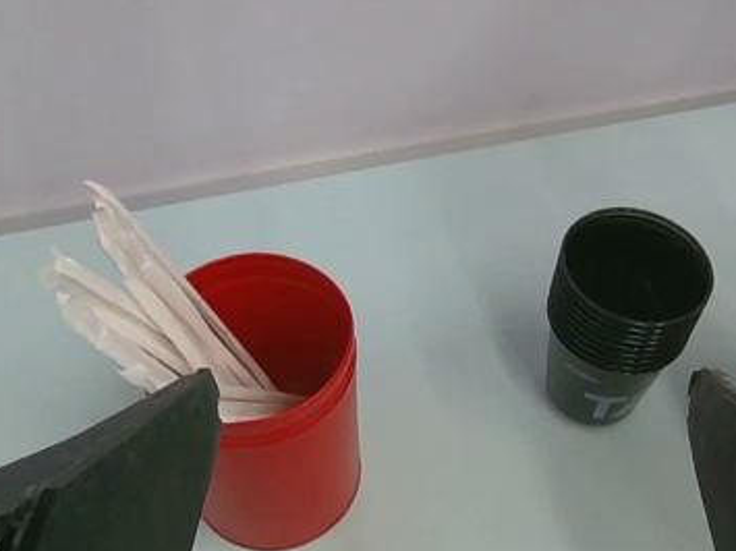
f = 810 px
closer one (pixel (338, 378), pixel (152, 415)): Pixel (152, 415)
distance from camera to pixel (519, 175): 70.2 centimeters
viewer distance to pixel (654, 46): 72.0 centimeters
viewer distance to pixel (363, 270): 63.4 centimeters
distance from camera to pixel (571, 96): 74.0 centimeters
pixel (363, 270) to pixel (338, 378) straight line: 24.7 centimeters
pixel (654, 46)–pixel (519, 175) distance: 17.8 centimeters
distance between pixel (152, 328) and pixel (571, 96): 48.8 centimeters
